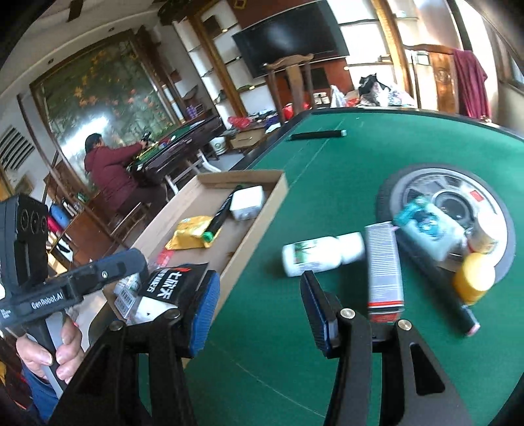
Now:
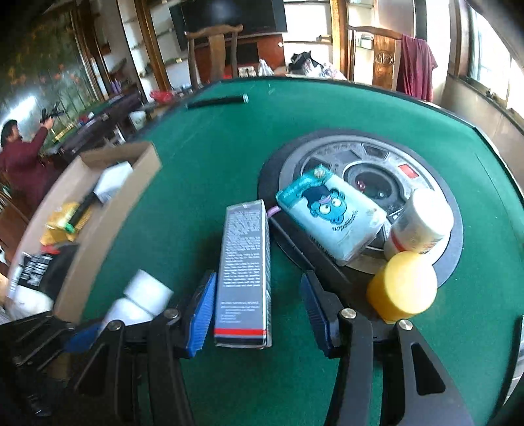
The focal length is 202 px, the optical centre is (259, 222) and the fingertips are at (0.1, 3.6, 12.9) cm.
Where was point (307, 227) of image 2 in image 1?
[416, 240]
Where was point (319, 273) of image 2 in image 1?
[426, 270]
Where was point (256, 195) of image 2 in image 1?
[376, 217]
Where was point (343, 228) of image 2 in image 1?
[438, 240]
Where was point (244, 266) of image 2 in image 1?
[384, 263]
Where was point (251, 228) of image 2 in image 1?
[385, 240]
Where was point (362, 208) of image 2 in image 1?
[448, 226]
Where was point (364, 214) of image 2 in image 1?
[449, 230]
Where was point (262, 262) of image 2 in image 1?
[396, 261]
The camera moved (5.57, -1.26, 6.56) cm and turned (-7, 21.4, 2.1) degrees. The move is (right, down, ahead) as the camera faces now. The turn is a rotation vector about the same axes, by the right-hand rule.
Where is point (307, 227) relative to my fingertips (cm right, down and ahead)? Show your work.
Match in image 1: (416, 240)
Lens distortion: too large to triangulate
Depth ≈ 13.6 cm
Right of the camera = (x - centre x) * depth / focal length = (307 - 259) * 13.6 / 202 = 3.2 cm
Down from the camera = (y - centre y) * depth / focal length = (227 - 222) * 13.6 / 202 = 0.3 cm
Offset = (right, down, depth) - fingertips = (3.2, 0.3, 13.6) - (0.1, 3.6, 12.9) = (3.1, -3.3, 0.7) cm
Between the fingers? no
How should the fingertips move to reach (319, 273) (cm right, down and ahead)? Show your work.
Match in image 1: (426, 270)
Lens distortion: too large to triangulate
Depth ≈ 12.4 cm
Right of the camera ≈ 3.8 cm
Down from the camera ≈ 3.3 cm
Offset = (right, down, depth) - fingertips = (3.8, 3.3, 12.4) - (0.1, 3.6, 12.9) = (3.7, -0.3, -0.5) cm
Between the fingers? maybe
